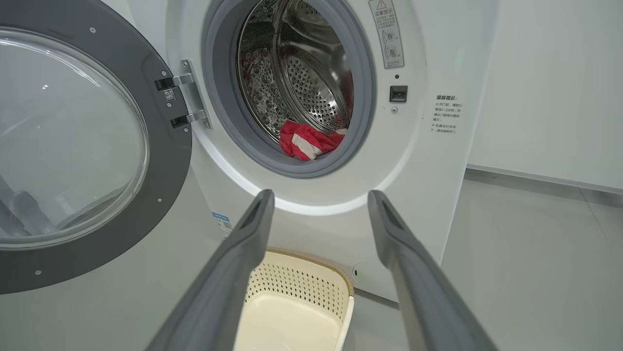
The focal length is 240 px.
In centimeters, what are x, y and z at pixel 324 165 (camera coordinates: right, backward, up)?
(2.5, -41.1, 1.3)

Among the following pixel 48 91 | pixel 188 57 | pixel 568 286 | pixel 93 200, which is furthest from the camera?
pixel 568 286

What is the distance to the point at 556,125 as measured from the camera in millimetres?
656

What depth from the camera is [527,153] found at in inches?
28.79

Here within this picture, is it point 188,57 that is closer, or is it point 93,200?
point 93,200

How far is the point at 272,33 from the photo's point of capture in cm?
65.7

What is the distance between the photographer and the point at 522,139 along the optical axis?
28.22 inches

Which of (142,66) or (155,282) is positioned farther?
(155,282)

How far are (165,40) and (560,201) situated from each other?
1152 millimetres

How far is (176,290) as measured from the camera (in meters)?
0.604

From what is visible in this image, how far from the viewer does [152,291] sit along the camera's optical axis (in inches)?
23.95

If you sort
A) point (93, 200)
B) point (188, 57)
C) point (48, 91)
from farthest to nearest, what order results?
1. point (188, 57)
2. point (93, 200)
3. point (48, 91)

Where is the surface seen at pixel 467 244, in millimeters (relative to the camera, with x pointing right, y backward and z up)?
(430, -641, -193)

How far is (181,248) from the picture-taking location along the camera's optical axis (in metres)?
0.731

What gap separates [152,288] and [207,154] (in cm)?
40.5

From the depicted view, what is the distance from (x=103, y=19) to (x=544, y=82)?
3.211 ft

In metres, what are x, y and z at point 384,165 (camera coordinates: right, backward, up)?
(0.113, -0.362, 0.012)

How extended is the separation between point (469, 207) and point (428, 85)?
65.5 cm

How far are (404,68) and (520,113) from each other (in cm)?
64.9

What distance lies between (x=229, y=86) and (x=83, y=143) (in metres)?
0.250

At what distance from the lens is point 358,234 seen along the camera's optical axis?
0.439 m

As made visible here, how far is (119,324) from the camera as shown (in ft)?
1.752

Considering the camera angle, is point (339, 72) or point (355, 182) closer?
point (355, 182)
